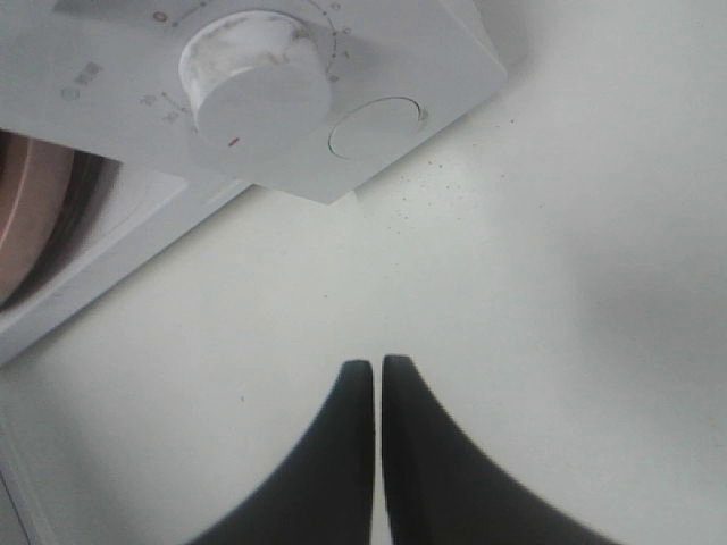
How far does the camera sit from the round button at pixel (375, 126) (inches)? ~7.5 inches
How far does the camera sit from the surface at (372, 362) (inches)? ~9.2 inches
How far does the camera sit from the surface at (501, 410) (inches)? ~8.0 inches
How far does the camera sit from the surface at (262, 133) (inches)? ~6.0 inches
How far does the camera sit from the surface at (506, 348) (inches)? ~8.1 inches
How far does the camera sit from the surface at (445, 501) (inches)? ~2.7 inches
